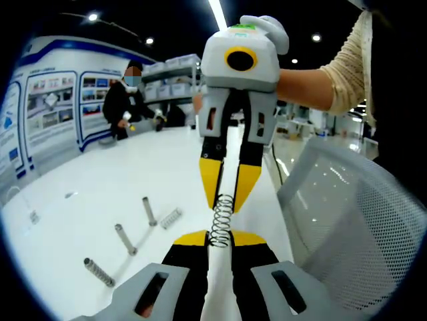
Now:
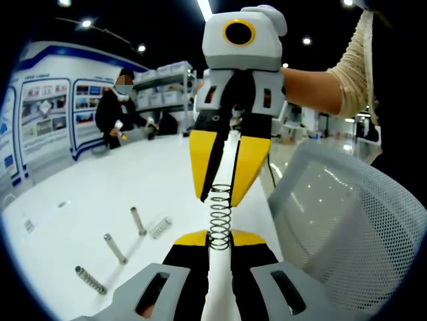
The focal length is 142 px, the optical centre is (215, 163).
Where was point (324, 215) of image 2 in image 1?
[327, 213]
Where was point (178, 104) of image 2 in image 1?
[186, 97]
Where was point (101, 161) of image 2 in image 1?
[109, 152]
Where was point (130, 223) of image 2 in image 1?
[141, 213]
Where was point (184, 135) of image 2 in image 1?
[192, 127]
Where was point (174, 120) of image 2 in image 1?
[182, 112]
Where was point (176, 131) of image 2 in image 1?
[184, 123]
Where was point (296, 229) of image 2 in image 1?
[300, 225]
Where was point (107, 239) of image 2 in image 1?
[117, 229]
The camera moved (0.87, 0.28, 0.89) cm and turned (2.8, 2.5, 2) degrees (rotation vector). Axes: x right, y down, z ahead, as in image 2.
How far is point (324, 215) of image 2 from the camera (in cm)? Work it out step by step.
Same point in image 1: (327, 213)
Lens distortion: too large to triangulate
Estimated depth ≈ 15.8 cm
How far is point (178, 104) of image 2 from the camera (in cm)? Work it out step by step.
Same point in image 1: (186, 97)
Lens distortion: too large to triangulate
Estimated depth ≈ 228.6 cm
